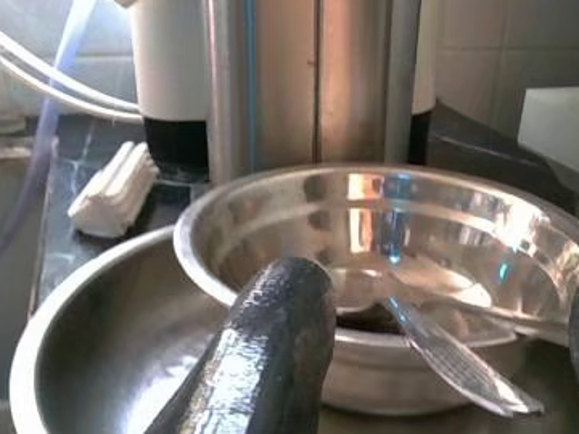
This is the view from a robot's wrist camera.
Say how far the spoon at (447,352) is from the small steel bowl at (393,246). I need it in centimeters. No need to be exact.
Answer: Around 11 cm, point to point.
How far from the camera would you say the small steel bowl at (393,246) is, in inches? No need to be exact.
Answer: Roughly 10 in.
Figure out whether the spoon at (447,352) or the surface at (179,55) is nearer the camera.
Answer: That's the spoon at (447,352).
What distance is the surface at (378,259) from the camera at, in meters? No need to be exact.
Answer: Maybe 0.26 m.
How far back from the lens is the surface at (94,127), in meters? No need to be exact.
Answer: It's roughly 0.49 m from the lens.
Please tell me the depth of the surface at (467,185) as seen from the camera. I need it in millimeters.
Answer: Roughly 263 mm.
